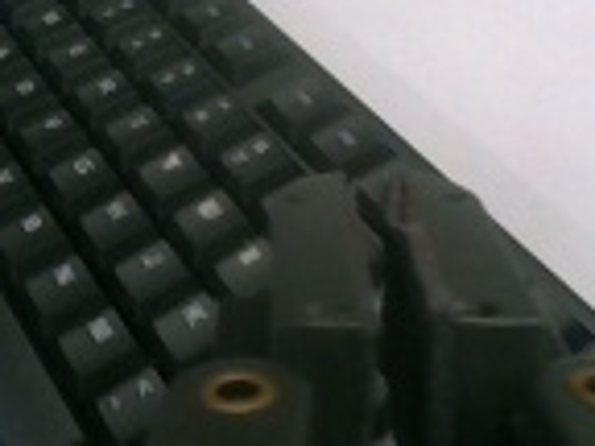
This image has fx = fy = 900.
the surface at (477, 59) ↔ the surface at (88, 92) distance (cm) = 11.9
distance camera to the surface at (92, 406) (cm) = 19.0
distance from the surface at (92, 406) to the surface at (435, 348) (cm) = 12.8
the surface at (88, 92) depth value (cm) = 24.7
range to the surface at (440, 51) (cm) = 28.2
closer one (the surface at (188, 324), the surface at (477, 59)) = surface at (188, 324)
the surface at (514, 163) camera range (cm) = 25.2
